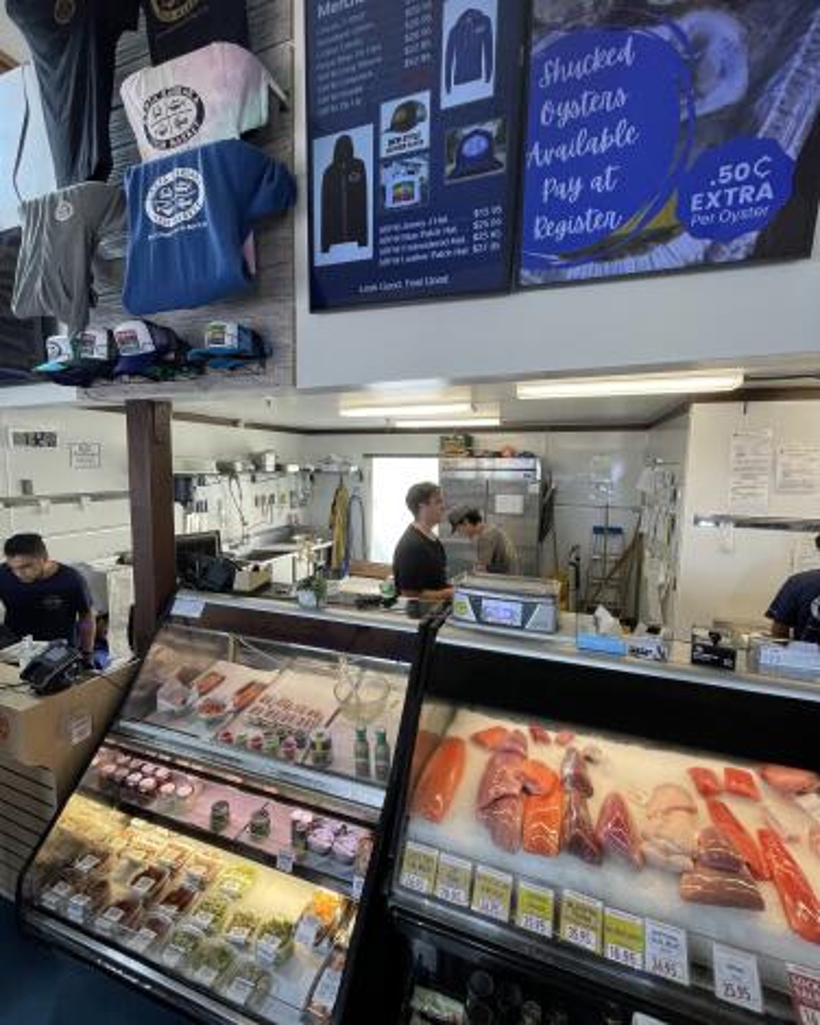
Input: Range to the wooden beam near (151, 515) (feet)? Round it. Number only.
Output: 7
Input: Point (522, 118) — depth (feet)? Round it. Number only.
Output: 5
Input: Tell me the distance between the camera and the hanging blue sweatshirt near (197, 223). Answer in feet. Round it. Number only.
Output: 6
